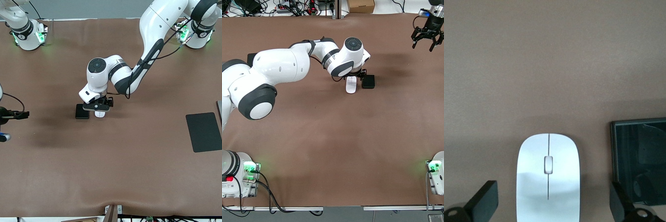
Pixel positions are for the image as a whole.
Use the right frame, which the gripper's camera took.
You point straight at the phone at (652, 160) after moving 4 in right and 1 in up.
